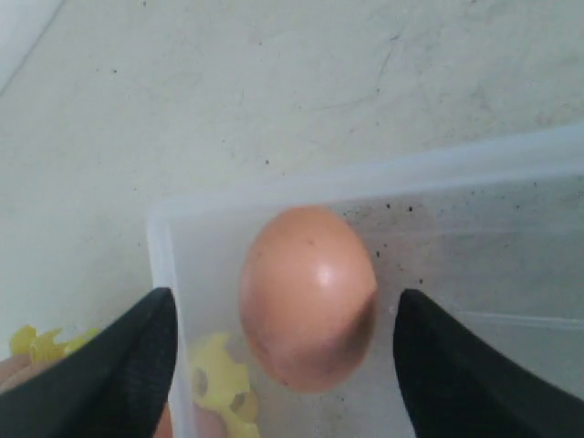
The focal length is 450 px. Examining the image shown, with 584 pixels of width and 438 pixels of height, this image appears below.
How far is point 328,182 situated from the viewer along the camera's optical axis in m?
0.17

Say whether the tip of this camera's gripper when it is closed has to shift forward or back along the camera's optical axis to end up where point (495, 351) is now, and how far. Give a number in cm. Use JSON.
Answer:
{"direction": "back", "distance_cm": 3.3}

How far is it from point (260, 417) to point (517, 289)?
0.12 m

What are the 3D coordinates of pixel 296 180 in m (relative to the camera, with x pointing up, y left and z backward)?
(0.008, -0.002, -0.175)

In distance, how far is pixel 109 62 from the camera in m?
0.27

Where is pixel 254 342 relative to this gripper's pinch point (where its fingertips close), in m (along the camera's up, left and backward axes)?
(-0.010, 0.010, -0.011)

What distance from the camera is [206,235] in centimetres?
21.4

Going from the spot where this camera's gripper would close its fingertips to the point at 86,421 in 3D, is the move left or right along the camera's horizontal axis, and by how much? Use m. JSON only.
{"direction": "left", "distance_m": 0.030}

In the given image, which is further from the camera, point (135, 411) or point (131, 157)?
point (131, 157)

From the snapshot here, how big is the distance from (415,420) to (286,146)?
108 millimetres

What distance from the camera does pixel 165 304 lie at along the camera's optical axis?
0.348 ft

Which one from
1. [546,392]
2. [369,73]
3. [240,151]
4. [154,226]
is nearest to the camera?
[546,392]

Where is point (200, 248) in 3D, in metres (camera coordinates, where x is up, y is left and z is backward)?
(-0.024, 0.044, -0.218)

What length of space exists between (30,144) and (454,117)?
1.132 ft

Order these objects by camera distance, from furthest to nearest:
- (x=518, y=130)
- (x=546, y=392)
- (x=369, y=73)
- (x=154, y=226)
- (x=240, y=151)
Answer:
(x=154, y=226), (x=240, y=151), (x=369, y=73), (x=518, y=130), (x=546, y=392)

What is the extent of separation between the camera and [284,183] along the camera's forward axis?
0.588 feet

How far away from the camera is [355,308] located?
0.395ft

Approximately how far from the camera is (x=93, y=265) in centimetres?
30.1

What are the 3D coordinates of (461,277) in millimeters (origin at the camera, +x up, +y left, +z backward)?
(-23, -51, -134)

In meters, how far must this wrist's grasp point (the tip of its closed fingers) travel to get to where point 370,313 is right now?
0.02

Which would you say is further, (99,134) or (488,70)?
(99,134)

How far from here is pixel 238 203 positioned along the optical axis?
0.649 ft

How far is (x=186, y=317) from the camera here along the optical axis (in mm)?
223

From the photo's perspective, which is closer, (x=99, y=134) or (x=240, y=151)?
(x=240, y=151)

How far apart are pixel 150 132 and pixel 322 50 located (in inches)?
4.76

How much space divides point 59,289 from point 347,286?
296 mm
